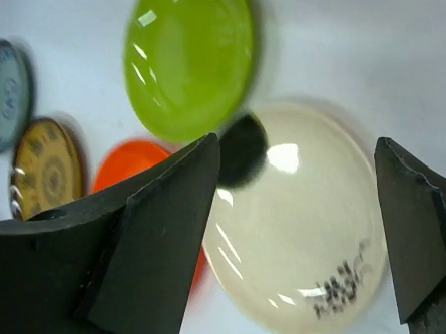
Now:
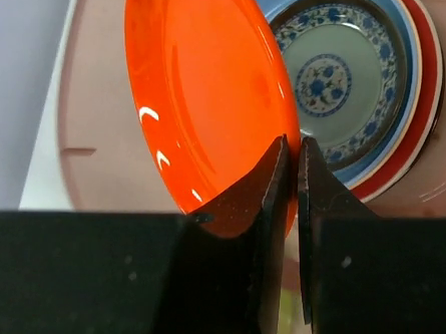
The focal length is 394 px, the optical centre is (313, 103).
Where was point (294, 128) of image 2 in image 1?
moved
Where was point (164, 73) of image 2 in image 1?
out of view
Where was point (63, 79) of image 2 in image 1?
out of view
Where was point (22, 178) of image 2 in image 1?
out of view
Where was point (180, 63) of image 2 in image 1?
out of view
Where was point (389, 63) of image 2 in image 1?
out of view
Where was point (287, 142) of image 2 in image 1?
on the gripper
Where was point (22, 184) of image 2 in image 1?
out of view
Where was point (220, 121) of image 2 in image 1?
out of view
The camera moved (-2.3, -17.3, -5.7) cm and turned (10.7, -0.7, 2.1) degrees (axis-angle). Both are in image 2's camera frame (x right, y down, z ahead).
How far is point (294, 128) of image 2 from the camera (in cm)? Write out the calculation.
Match in image 1: it moved, so can't triangulate
Estimated depth ~ 13.6 cm
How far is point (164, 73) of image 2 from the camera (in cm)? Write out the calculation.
Match in image 1: out of view, so can't triangulate
Estimated depth ~ 22.9 cm
